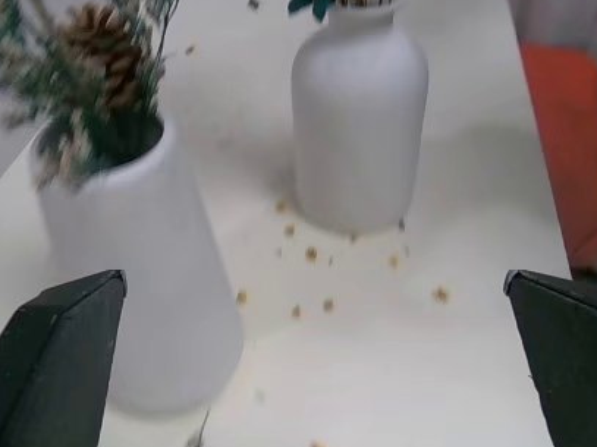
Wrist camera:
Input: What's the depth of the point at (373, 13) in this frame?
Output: The camera is 28.9 centimetres from the point at (373, 13).
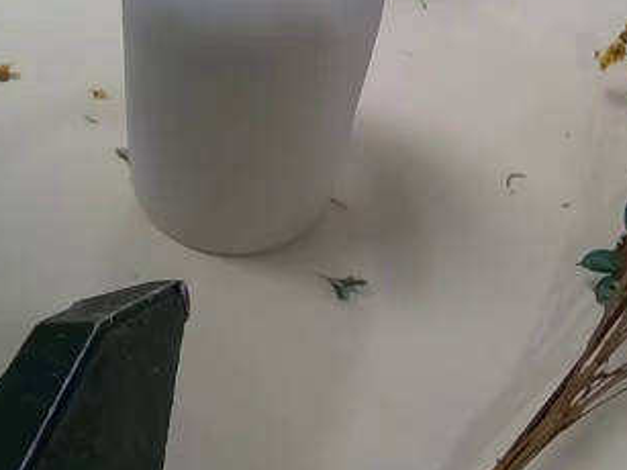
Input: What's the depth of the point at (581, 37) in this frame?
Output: The camera is 43.2 centimetres from the point at (581, 37).
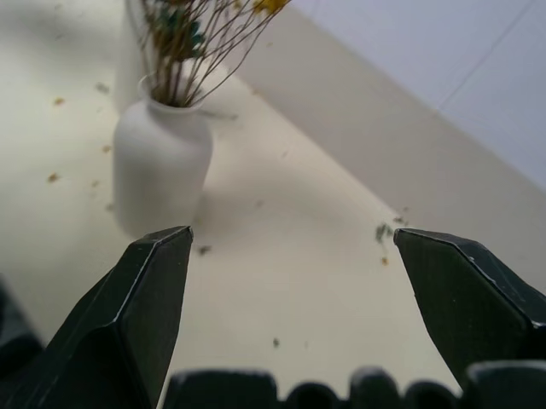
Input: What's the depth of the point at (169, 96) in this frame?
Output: The camera is 25.1 centimetres from the point at (169, 96).
